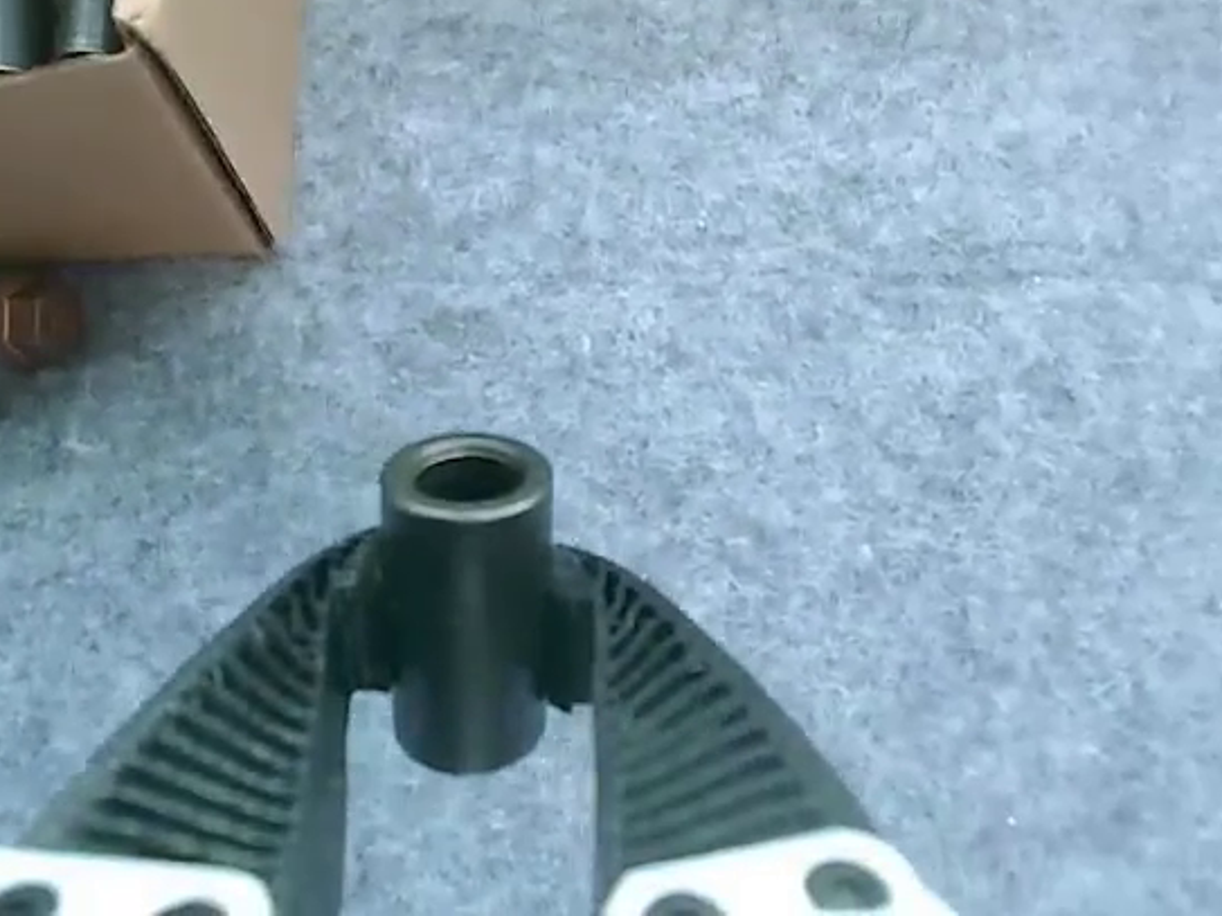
closest to lens, the dark cylindrical metal sleeve at column 464, row 543 or the brown cardboard box = the dark cylindrical metal sleeve
the dark cylindrical metal sleeve at column 464, row 543 tip-to-tip length = 3.9 centimeters
the dark cylindrical metal sleeve at column 464, row 543 to the brown cardboard box at column 138, row 151 straight line = 10.2 centimeters
width of the dark cylindrical metal sleeve at column 464, row 543 = 1.7 centimeters
